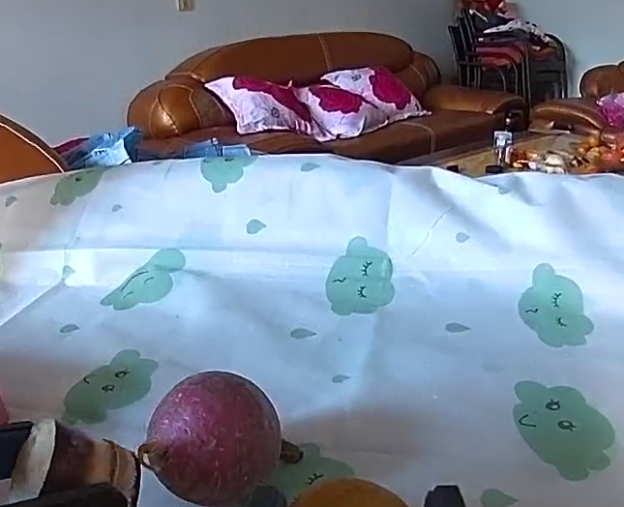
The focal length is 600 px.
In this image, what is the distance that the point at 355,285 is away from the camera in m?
0.373

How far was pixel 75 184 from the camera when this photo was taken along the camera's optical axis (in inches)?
18.65

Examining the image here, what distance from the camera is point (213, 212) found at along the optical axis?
0.427 meters

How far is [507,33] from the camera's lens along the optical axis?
149.12 inches

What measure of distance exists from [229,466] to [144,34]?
290.1cm

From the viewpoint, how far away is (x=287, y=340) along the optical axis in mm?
322

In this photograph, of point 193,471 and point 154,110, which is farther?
point 154,110

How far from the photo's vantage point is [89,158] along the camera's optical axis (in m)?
1.466

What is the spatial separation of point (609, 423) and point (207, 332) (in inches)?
8.66

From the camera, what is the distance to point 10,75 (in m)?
2.302

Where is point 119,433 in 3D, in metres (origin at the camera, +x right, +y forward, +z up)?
(-0.089, 0.251, -0.079)

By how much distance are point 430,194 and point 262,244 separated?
11.9 cm

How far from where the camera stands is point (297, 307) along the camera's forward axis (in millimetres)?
356

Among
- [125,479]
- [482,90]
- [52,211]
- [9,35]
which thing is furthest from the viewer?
[482,90]

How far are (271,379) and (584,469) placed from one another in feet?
0.502

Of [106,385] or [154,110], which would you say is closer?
[106,385]

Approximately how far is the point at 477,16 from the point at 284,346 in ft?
13.618

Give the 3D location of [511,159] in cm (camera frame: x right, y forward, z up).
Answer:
(65.9, 190.5, 33.1)

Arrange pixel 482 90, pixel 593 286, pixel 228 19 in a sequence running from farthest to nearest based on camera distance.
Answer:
1. pixel 482 90
2. pixel 228 19
3. pixel 593 286

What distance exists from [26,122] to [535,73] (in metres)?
3.133

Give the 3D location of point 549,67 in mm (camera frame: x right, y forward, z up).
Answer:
(1611, 3789, 1353)

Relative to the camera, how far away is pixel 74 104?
2.556 metres

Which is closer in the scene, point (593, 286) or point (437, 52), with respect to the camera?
point (593, 286)
